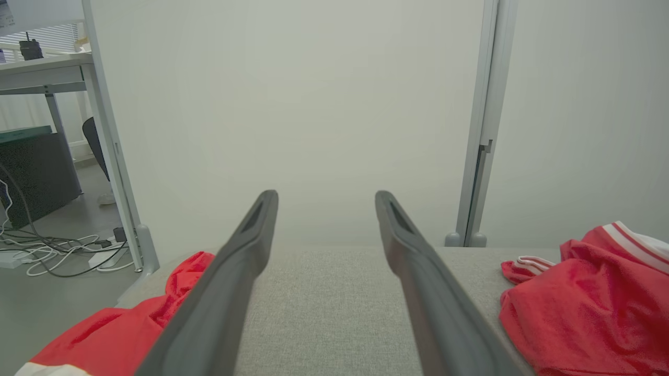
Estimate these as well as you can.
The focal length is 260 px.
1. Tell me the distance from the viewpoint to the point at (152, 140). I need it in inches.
Depth: 28.4 in.
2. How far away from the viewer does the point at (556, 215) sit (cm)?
Looks like 68.2 cm.
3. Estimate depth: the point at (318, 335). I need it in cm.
About 27.5 cm from the camera.
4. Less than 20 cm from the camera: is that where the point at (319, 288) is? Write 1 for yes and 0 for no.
0
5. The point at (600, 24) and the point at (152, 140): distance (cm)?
Estimated: 115.3 cm.
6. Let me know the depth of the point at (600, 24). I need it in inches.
21.0 in.
